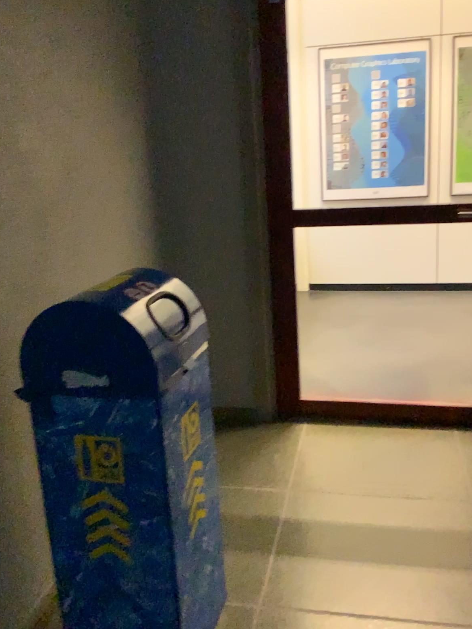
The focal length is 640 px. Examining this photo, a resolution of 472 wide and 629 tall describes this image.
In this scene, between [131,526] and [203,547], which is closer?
[131,526]

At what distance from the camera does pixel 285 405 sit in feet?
11.0

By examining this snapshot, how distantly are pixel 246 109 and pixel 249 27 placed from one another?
363 mm

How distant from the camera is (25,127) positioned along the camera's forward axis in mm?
1962

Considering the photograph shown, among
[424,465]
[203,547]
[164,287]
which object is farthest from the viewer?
[424,465]

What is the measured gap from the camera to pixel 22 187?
1956 millimetres

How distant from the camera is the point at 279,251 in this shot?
3.12 metres

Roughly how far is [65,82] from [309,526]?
6.07 ft

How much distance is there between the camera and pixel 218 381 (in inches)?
132

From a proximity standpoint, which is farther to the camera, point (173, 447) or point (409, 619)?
point (409, 619)

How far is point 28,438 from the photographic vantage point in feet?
6.48

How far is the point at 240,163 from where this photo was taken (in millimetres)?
3012

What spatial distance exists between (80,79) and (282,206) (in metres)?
1.16

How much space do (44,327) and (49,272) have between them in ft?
2.01

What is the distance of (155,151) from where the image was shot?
308 cm

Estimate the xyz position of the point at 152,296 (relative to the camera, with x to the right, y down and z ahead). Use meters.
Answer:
(-0.22, -0.05, 1.70)

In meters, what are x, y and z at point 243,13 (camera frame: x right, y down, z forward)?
(0.03, -1.37, 2.84)

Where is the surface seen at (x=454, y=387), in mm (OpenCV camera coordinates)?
(1261, 419, 3702)

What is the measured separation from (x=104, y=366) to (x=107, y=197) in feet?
3.97

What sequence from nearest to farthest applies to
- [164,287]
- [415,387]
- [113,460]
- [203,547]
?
[113,460]
[164,287]
[203,547]
[415,387]

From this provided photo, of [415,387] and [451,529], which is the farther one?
[415,387]

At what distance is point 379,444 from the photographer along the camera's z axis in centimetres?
306

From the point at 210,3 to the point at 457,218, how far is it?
1511 mm
